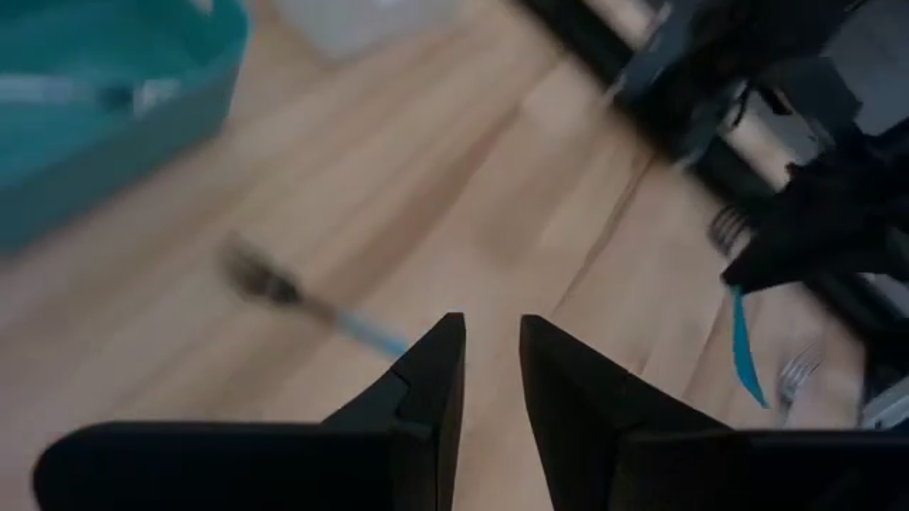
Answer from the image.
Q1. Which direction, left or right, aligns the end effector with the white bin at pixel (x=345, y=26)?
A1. Left for the white bin at pixel (x=345, y=26).

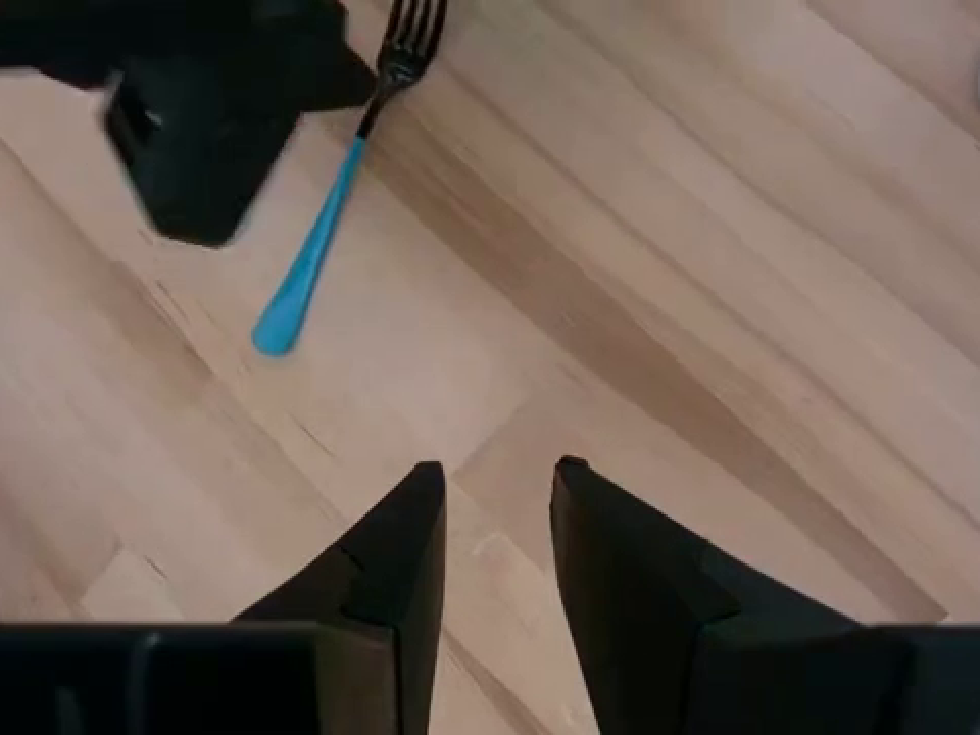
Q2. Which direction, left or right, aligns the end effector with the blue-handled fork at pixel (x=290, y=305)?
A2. Left for the blue-handled fork at pixel (x=290, y=305).

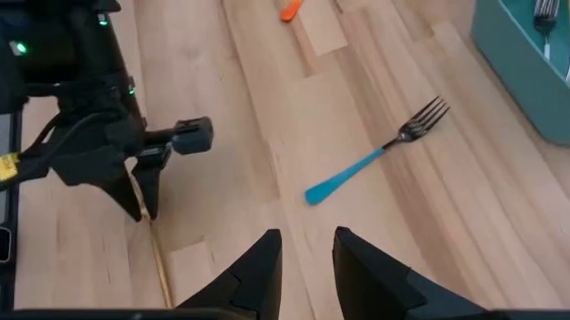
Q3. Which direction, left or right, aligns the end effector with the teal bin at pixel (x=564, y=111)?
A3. Right for the teal bin at pixel (x=564, y=111).

